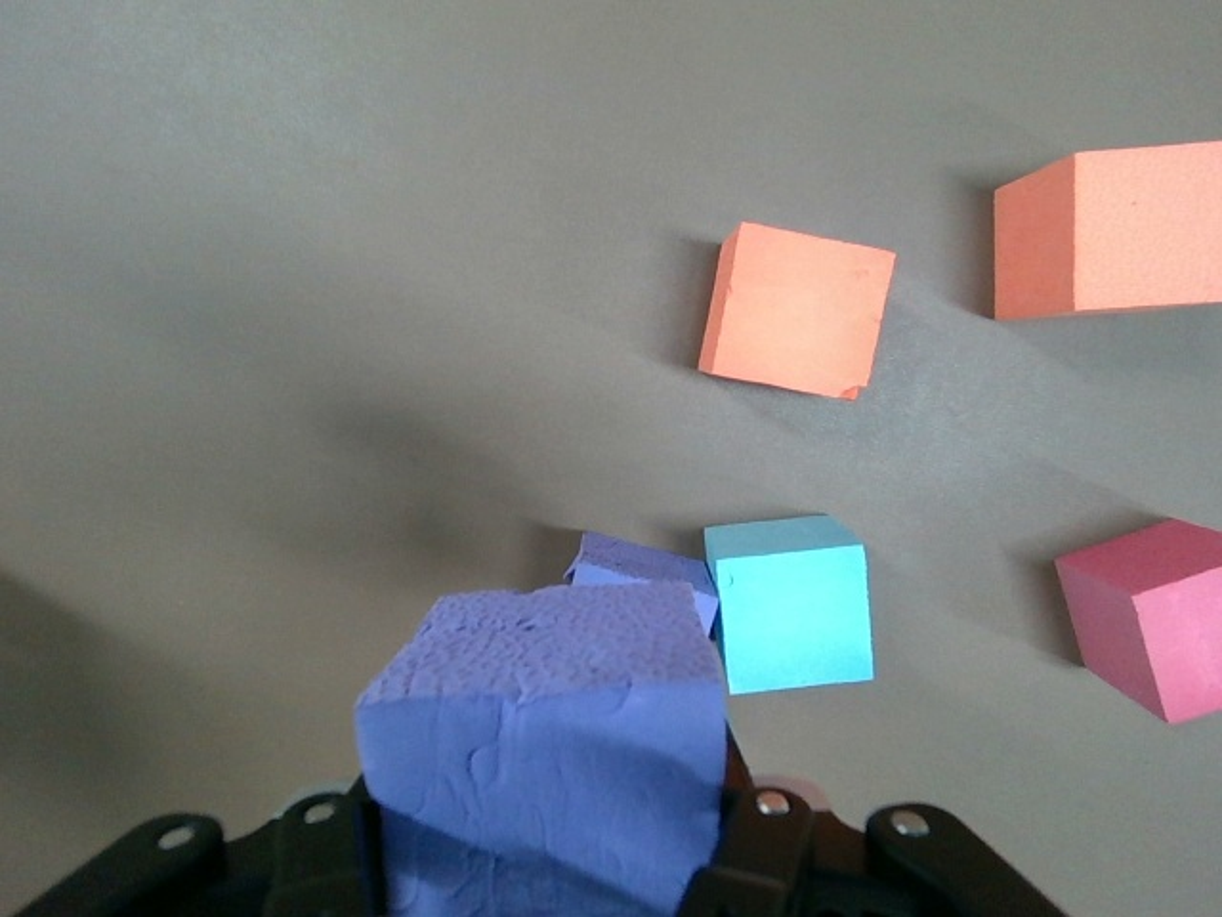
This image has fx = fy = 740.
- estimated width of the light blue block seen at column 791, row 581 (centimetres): 6
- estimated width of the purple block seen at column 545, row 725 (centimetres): 6
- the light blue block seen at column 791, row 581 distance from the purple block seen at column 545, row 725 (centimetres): 20
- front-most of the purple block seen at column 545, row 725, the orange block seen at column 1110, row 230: purple block
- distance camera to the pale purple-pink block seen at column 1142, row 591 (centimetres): 29
